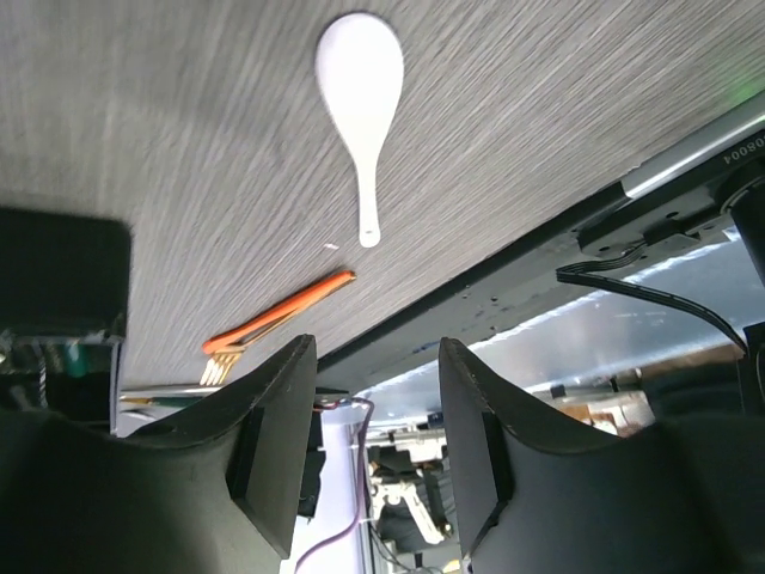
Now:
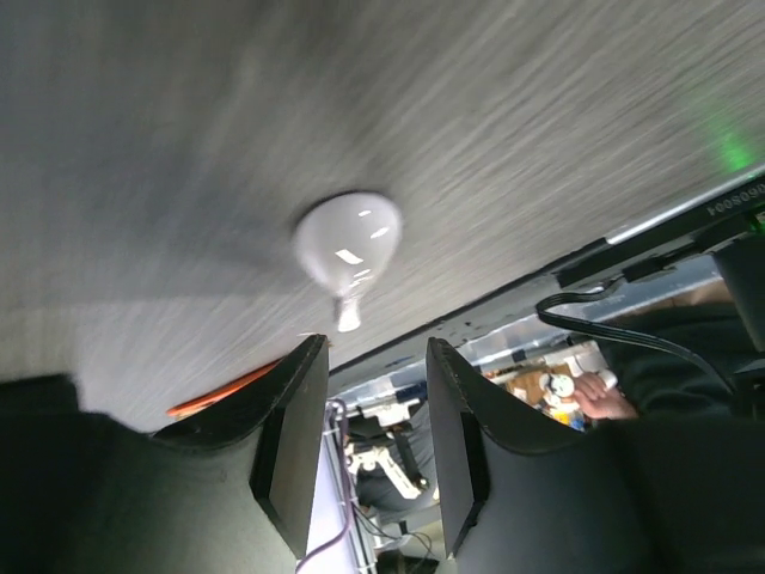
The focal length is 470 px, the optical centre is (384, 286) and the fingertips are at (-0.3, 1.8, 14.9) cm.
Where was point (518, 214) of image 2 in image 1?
[518, 103]
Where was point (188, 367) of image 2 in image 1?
[223, 265]
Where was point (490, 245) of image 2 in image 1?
[498, 150]
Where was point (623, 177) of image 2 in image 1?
[618, 71]
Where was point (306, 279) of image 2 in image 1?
[329, 138]
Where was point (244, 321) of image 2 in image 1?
[275, 194]
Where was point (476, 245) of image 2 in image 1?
[483, 144]
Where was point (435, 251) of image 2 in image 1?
[444, 140]
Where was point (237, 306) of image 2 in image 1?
[268, 166]
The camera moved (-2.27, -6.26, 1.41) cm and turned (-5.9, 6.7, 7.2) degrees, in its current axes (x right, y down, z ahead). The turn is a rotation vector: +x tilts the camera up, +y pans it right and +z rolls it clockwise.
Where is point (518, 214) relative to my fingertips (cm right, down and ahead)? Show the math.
Match in image 1: (518, 103)
Lens distortion: small
Corrected for the turn = (518, 103) rotated by (5.9, -6.7, -7.2) degrees = (438, 37)
Disparity in y = 37 - 214 = -177 px
Pixels from centre = 37 - 286 = -249 px
Depth = (focal length · move down - pixels from centre · move ahead) / disparity = (470 · (-6.26) - (-249) · 1.41) / (-177) = (-2942.2 - (-351.09)) / (-177) = -2591.11 / (-177) = 14.6 cm
Right of the camera = (x - centre x) · depth / focal length = (518 - 384) · 14.6 / 470 = 4.2 cm
Down from the camera = (y - centre y) · depth / focal length = (214 - 286) · 14.6 / 470 = -2.2 cm
Offset = (right, down, depth) - fingertips = (4.2, -2.2, 14.6) - (-0.3, 1.8, 14.9) = (4.5, -4.0, -0.3) cm
Is that point where the fingertips would close? no
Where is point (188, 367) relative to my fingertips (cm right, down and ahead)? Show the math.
Match in image 1: (223, 265)
Lens distortion: small
Corrected for the turn = (223, 265) rotated by (5.9, -6.7, -7.2) degrees = (153, 239)
Disparity in y = 239 - 367 = -128 px
Pixels from centre = 239 - 286 = -47 px
Depth = (focal length · move down - pixels from centre · move ahead) / disparity = (470 · (-6.26) - (-47) · 1.41) / (-128) = (-2942.2 - (-66.27)) / (-128) = -2875.93 / (-128) = 22.5 cm
Right of the camera = (x - centre x) · depth / focal length = (188 - 384) · 22.5 / 470 = -9.4 cm
Down from the camera = (y - centre y) · depth / focal length = (367 - 286) · 22.5 / 470 = 3.9 cm
Offset = (right, down, depth) - fingertips = (-9.4, 3.9, 22.5) - (-0.3, 1.8, 14.9) = (-9.1, 2.1, 7.6) cm
Is that point where the fingertips would close? no
